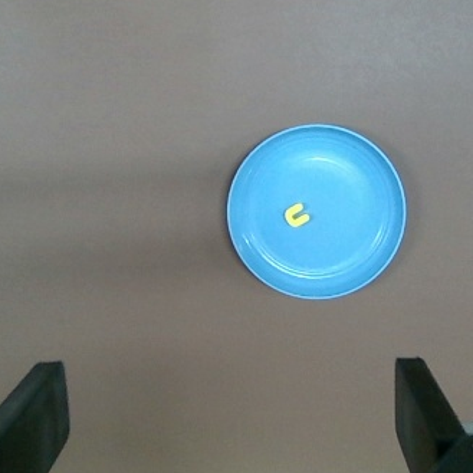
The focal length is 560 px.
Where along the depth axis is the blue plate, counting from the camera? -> The depth is 63.3 cm.
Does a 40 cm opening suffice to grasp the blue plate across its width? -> yes
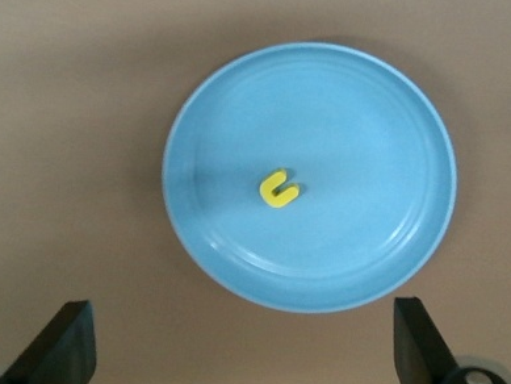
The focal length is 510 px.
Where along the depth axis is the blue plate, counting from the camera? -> The depth is 34.5 cm.
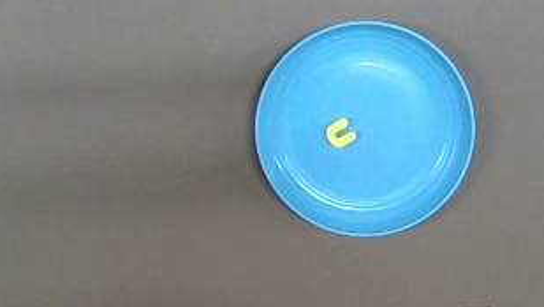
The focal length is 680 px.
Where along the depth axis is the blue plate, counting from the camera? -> The depth is 63.0 cm.
